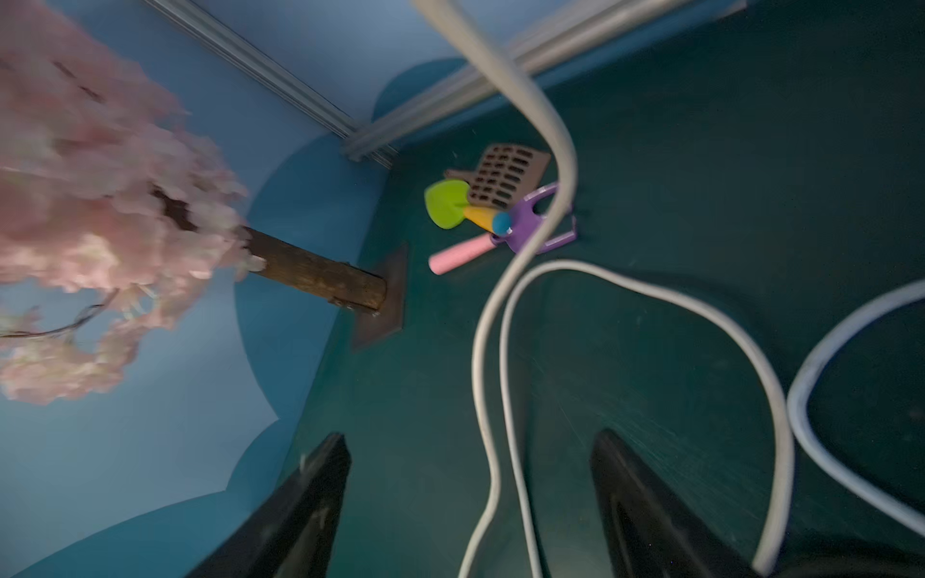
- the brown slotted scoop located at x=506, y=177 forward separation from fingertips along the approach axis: 347 millimetres
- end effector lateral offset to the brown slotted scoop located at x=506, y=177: 49 millimetres to the right
